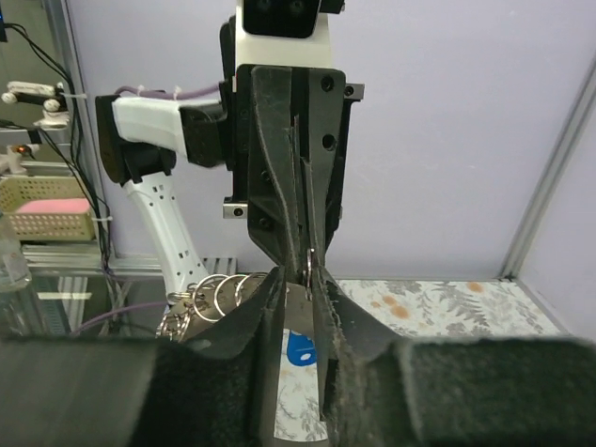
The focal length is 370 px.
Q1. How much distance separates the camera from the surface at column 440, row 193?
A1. I'd say 0.863 metres.

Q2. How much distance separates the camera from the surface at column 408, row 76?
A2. I'd say 0.728 metres.

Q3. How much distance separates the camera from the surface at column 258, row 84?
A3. I'd say 0.200 metres.

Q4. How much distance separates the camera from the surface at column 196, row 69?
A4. I'd say 0.693 metres.

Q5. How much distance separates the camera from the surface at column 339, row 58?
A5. I'd say 0.705 metres.

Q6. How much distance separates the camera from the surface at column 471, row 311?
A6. I'd say 0.813 metres.

